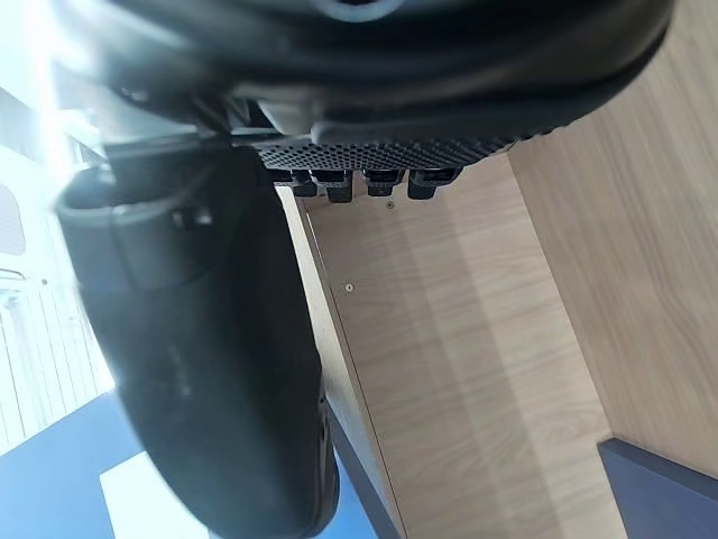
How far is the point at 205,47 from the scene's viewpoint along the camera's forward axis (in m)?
0.04

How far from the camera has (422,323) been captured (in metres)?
0.50

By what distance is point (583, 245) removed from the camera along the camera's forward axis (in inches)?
17.84

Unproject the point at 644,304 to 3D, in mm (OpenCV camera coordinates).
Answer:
(316, 37, 382)

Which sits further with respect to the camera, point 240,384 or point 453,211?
point 453,211

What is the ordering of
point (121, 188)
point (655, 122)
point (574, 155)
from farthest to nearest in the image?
point (574, 155) → point (655, 122) → point (121, 188)

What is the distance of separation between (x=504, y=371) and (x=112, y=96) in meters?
0.53

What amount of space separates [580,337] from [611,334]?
0.06 metres

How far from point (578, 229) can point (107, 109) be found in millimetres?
522

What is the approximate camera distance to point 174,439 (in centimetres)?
5.6

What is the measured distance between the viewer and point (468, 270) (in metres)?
0.52

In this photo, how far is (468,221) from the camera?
528 mm

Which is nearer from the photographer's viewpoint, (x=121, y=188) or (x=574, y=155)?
(x=121, y=188)

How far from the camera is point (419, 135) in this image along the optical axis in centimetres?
6.2

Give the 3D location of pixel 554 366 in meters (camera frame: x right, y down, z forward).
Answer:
(0.278, 0.137, 0.496)

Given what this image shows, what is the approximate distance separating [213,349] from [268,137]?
3.7cm

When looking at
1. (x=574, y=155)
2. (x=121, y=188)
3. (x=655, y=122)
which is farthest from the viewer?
(x=574, y=155)

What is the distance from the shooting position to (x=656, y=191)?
1.129 ft

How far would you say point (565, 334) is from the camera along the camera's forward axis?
505 millimetres

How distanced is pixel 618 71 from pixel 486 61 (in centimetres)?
2.3

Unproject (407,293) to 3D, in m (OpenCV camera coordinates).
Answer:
(0.065, 0.031, 0.507)

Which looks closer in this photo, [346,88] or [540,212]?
[346,88]

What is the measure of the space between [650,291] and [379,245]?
0.33 meters
